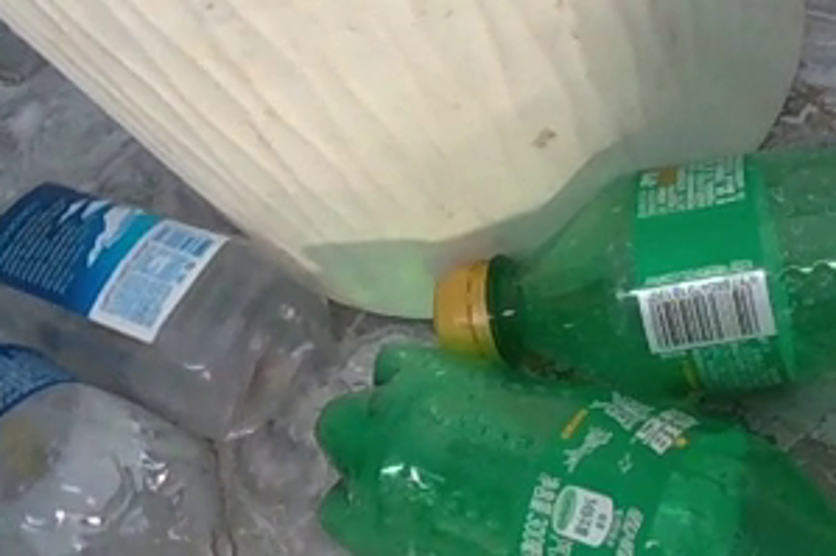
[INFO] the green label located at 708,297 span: 57 mm.
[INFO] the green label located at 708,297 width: 35 mm.
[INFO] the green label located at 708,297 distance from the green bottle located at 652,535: 63 mm.
